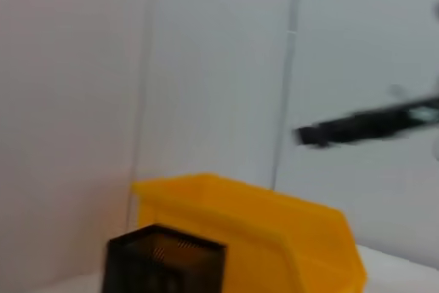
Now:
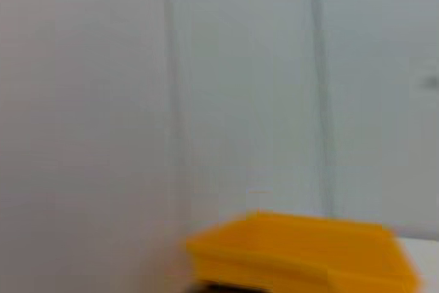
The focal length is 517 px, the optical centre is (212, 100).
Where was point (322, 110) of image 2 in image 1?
[283, 94]
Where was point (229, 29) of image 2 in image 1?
out of view
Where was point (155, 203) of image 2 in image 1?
[101, 134]
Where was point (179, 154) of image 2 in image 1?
[137, 90]
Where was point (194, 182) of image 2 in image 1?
[145, 125]
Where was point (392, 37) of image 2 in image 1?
[369, 36]
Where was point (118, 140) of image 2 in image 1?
[80, 53]
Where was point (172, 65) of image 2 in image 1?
out of view
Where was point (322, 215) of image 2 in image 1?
hidden
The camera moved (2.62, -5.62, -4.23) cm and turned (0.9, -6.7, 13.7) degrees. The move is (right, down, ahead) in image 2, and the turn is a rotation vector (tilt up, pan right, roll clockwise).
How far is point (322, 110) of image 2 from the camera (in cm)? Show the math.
Match in image 1: (283, 94)
Lens distortion: small
With the camera's turn undone = (283, 94) rotated by (-0.9, 6.7, -13.7) degrees = (343, 78)
Disparity in y = 78 - 110 = -32 px
Pixels from centre = 78 - 100 = -22 px
Depth = (focal length × move down - pixels from centre × move ahead) / disparity = (517 × (-5.62) - (-22) × (-4.23)) / (-32) = (-2905.54 - 93.06) / (-32) = -2998.6 / (-32) = 93.7 cm
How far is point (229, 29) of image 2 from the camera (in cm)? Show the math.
Match in image 1: out of view, so can't triangulate
Depth ≈ 73.1 cm
